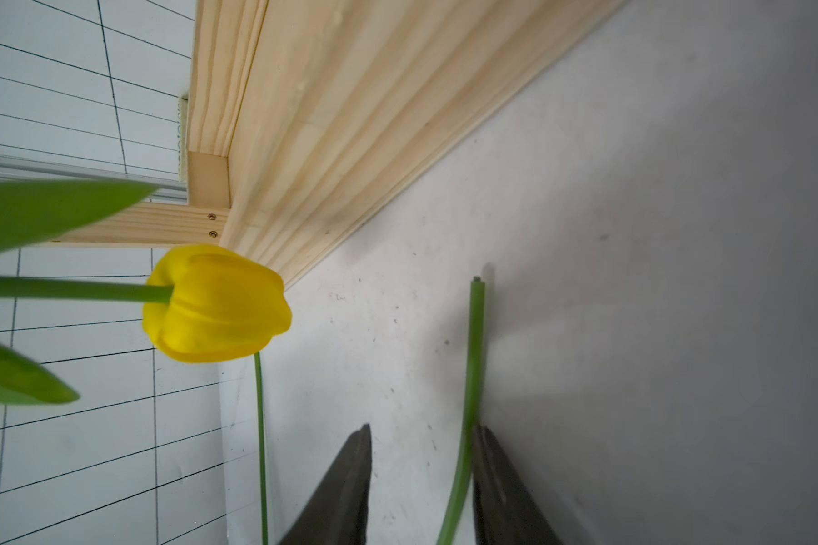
State the distance between the gripper fingertips and the green stem at column 476, row 294.
4.7 cm
